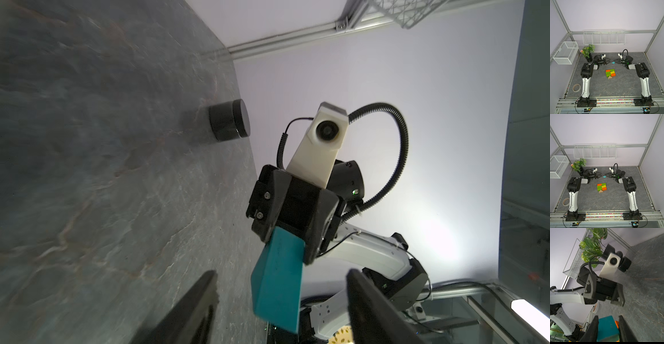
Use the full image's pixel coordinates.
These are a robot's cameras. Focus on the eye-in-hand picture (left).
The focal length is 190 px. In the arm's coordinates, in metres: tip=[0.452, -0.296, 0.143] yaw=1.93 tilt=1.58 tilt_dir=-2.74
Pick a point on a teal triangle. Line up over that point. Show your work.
Teal triangle: at (276, 286)
Going straight down, the gripper lands at: (64, 320)
Gap right in the picture ~ 0.021 m
Gap up in the picture ~ 0.013 m
Picture right, in the arm's axes = (cos(yaw), sin(yaw)) = (cos(1.93), sin(1.93)) = (-0.352, 0.936)
Picture up, in the arm's axes = (-sin(yaw), cos(yaw)) = (-0.936, -0.352)
Move = gap right * picture right + gap up * picture up = 0.021 * (-0.352, 0.936) + 0.013 * (-0.936, -0.352) = (-0.020, 0.015) m
Goal = tip + move = (0.452, -0.296) + (-0.020, 0.015) = (0.432, -0.281) m
Length of the move = sqrt((-0.020)**2 + 0.015**2) = 0.025 m
Lined up before moving (within 0.02 m)? 0.025 >= 0.02, so no
